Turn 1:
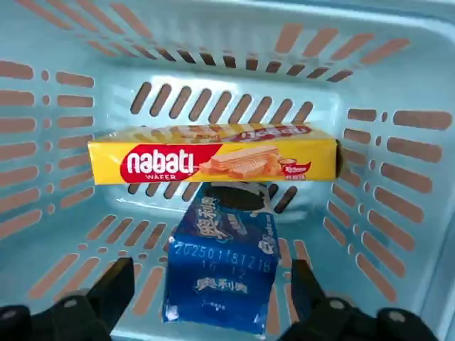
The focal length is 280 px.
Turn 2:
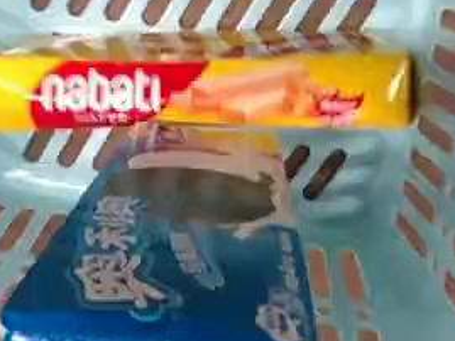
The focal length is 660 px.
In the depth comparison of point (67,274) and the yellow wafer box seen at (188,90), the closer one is point (67,274).
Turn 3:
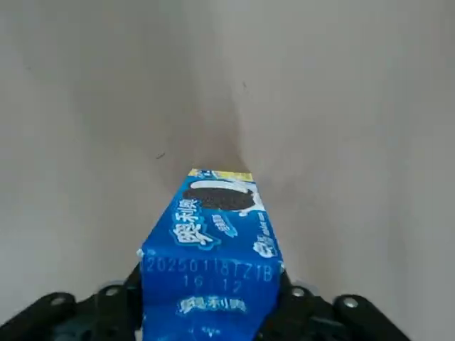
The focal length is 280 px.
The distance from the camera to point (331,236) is 28.8 centimetres.
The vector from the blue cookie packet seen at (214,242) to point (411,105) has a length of 24.2 centimetres.
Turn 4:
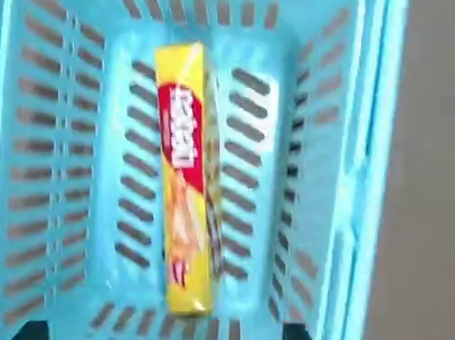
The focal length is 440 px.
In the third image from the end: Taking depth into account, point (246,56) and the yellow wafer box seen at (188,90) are 3.1 centimetres apart.
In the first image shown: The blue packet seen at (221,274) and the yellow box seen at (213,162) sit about 9.1 centimetres from each other.
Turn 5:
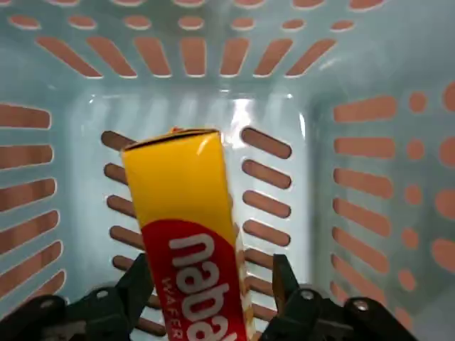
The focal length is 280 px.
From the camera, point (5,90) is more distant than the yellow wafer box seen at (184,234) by 2.6 centimetres.
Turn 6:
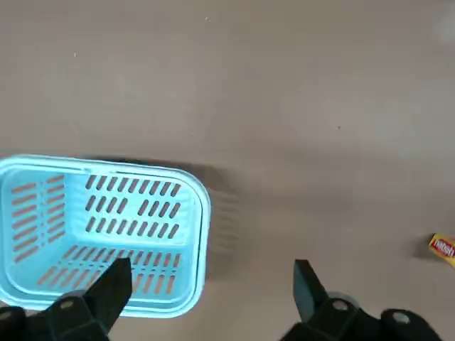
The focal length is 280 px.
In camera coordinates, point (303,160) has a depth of 57.0 centimetres.
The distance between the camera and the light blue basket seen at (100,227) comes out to 58.3 centimetres.
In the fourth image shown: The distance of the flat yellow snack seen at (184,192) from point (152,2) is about 15.7 centimetres.
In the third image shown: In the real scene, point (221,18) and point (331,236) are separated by 23.6 centimetres, point to point.
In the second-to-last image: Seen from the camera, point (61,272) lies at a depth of 16.8 centimetres.
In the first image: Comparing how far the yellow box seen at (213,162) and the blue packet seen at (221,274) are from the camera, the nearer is the blue packet.
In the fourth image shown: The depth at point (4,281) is 26.2 centimetres.
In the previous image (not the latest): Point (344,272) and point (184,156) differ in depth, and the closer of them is point (184,156).
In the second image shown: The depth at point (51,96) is 29.7 centimetres.
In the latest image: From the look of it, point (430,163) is 58.0 centimetres from the camera.
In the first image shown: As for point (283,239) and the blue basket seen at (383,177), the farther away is point (283,239).
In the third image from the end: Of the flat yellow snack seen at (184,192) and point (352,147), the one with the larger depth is the flat yellow snack seen at (184,192).
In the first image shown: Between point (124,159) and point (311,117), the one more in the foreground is point (124,159).
